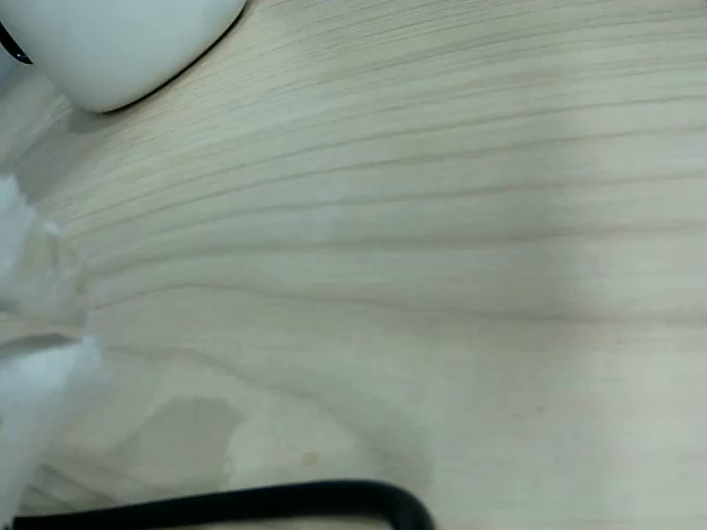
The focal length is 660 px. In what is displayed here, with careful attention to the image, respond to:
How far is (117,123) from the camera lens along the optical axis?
0.196 meters

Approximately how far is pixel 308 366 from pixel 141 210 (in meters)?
0.077

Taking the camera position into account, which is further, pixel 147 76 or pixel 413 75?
pixel 147 76

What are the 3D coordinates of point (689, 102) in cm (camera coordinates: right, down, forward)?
(5.0, -2.9, 9.2)

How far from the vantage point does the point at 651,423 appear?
0.222 ft

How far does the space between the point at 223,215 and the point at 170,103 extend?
74 millimetres

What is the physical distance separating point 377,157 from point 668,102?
5.4cm

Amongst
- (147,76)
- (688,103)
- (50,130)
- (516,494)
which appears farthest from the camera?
(50,130)

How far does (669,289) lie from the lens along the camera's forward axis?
76 mm

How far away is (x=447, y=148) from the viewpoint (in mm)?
111

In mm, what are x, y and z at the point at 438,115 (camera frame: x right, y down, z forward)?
(10, -30, 118)

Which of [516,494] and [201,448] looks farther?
[201,448]

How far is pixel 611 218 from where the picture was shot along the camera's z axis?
0.087 metres

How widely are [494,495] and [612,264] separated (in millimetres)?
34

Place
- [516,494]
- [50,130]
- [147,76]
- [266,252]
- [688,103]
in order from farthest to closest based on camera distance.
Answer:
[50,130], [147,76], [266,252], [688,103], [516,494]

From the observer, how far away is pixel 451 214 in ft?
0.332

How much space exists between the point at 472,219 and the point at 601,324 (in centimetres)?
2.9

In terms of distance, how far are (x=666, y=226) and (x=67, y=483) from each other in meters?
0.110

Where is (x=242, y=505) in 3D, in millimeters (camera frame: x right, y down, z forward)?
(-19, 31, 84)

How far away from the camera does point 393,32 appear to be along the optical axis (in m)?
0.146

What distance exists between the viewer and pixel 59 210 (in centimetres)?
17.8

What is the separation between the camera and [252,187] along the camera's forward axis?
0.430ft

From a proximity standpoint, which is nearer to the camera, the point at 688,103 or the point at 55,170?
the point at 688,103
